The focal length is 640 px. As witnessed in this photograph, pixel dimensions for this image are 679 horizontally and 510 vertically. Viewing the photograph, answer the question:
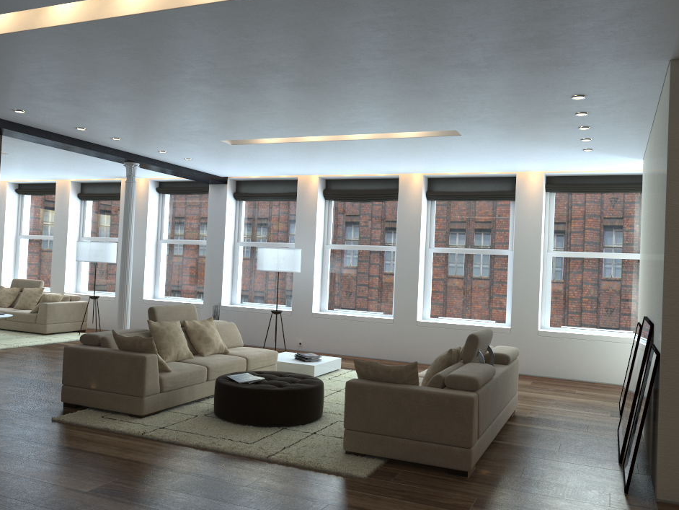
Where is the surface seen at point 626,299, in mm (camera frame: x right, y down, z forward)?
(4158, 636, 9329)

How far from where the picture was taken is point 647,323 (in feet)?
18.4

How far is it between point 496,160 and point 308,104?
350 cm

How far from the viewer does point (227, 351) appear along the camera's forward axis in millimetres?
7584

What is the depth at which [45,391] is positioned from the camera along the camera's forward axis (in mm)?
6812

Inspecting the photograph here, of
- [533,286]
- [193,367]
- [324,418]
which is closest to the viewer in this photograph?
[324,418]

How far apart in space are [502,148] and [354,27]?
4.19 m

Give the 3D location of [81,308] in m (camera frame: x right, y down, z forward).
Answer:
(-4.89, 1.01, 12.07)

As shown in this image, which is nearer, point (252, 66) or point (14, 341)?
point (252, 66)

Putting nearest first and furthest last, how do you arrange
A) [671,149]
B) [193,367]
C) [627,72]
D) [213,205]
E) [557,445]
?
1. [671,149]
2. [627,72]
3. [557,445]
4. [193,367]
5. [213,205]

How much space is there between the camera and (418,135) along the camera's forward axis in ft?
24.0

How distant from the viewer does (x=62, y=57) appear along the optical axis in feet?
16.1

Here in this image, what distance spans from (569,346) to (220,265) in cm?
608

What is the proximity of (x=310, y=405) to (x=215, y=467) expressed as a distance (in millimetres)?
1446

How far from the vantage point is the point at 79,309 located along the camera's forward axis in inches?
473

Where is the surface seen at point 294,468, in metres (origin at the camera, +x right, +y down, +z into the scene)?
(-0.33, 1.55, 4.65)

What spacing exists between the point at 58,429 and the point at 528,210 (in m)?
7.02

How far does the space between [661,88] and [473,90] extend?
1448 mm

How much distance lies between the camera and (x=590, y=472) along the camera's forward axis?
493 centimetres

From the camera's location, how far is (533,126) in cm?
655

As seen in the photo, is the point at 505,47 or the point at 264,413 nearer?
the point at 505,47

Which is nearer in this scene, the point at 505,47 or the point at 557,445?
the point at 505,47

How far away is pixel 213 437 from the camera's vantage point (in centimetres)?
529
